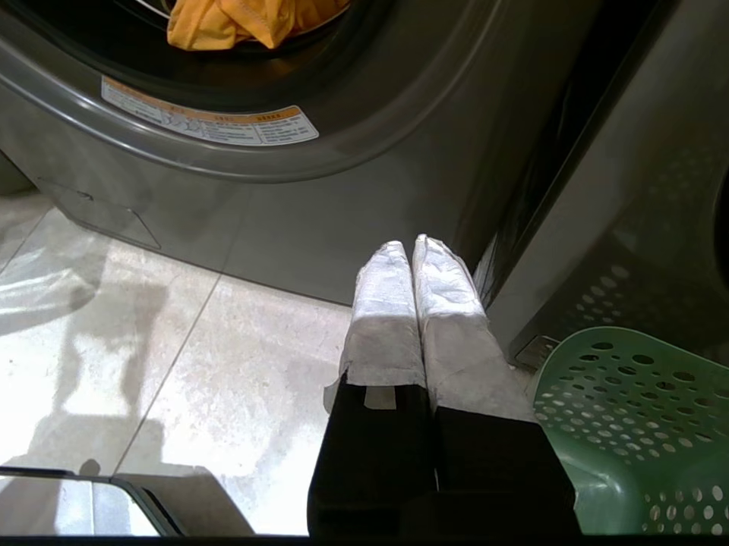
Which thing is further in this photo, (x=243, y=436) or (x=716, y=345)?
(x=243, y=436)

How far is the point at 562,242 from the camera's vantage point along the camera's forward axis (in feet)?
1.53

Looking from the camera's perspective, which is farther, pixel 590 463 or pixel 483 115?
pixel 590 463

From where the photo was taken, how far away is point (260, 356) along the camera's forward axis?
2.475 feet

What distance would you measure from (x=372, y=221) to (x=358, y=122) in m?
0.14

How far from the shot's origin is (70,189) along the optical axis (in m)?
0.71

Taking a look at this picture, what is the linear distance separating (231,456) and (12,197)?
0.61m

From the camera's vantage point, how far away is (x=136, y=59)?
0.50 meters

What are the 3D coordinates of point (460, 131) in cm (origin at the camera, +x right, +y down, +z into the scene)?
(7.7, -11.3, 39.0)

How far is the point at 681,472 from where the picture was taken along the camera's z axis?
1.820ft

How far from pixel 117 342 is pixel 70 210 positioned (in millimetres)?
229

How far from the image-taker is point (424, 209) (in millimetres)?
507

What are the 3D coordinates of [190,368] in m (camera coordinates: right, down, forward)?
(-0.264, 0.146, 0.742)

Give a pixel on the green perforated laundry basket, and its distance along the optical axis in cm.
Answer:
(679,431), 52.0 cm

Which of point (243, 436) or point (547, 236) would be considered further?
point (243, 436)

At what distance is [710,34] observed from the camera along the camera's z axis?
25.8cm

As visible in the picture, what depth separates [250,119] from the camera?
49.4 cm

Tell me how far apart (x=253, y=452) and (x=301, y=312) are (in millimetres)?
223
